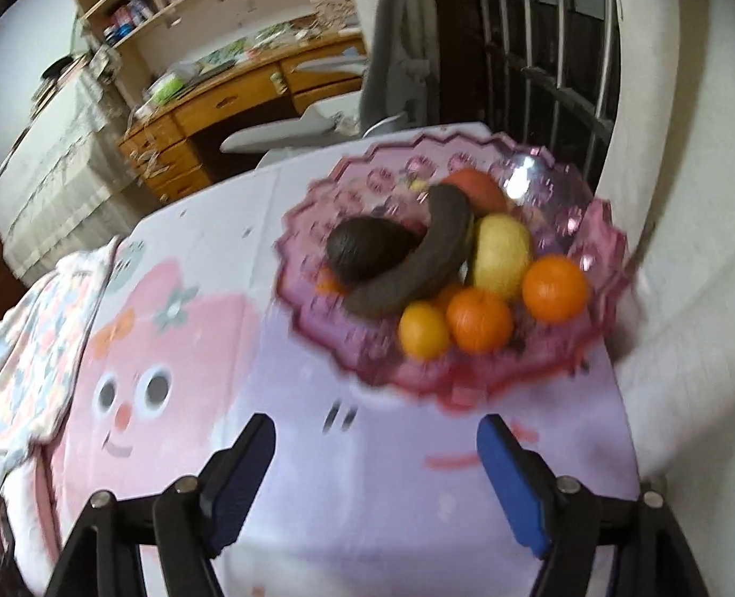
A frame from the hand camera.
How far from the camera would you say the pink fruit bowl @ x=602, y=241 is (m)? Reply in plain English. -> Around 0.207 m.
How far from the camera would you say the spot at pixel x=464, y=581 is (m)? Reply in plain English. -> Around 0.150 m.
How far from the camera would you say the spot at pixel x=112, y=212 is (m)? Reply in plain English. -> Around 1.225 m.
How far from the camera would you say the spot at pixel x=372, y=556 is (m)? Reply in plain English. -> Around 0.174 m.
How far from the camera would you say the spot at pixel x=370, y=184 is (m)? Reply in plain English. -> Around 0.318 m.
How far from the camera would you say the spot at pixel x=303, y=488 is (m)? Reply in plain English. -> Around 0.213 m.
